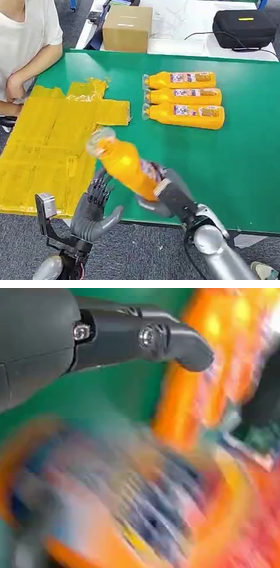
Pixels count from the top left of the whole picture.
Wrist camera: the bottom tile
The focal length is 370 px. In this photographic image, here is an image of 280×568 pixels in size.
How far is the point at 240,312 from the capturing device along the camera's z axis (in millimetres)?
493

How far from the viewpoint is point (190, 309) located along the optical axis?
1.563 feet

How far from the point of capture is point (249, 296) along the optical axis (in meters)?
0.497

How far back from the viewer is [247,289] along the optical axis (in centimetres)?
48.9

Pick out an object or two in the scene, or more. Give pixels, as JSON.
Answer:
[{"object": "bottle", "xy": [160, 521]}]
